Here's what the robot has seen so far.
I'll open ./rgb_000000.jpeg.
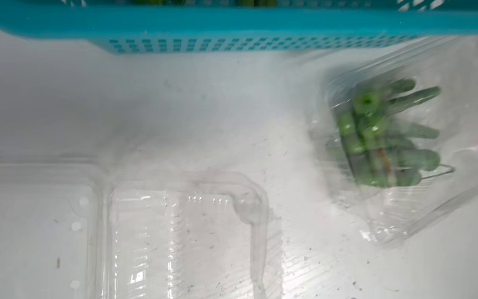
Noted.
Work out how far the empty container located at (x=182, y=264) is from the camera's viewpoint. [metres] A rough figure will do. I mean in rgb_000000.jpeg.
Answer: 0.21 m.
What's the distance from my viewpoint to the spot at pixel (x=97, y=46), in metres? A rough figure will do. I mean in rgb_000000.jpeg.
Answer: 0.21 m.
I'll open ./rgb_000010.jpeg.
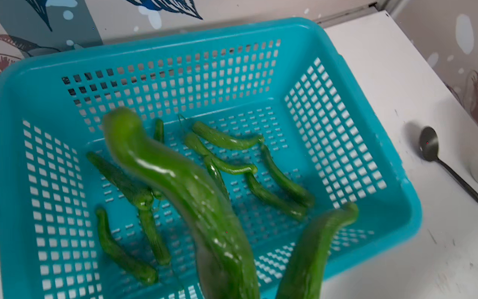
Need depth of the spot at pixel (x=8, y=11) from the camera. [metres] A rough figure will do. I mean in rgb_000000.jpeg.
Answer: 0.11 m.
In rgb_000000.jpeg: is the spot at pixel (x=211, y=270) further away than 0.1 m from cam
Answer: Yes.
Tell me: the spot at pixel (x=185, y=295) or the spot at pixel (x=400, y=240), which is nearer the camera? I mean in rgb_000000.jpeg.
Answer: The spot at pixel (x=185, y=295).
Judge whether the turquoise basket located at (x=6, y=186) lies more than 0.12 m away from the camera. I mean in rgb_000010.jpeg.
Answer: Yes.
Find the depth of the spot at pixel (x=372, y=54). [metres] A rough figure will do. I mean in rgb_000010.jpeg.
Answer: 0.48 m.
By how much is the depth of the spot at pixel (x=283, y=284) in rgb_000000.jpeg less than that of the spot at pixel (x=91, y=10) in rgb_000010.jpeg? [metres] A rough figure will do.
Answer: 0.05 m.
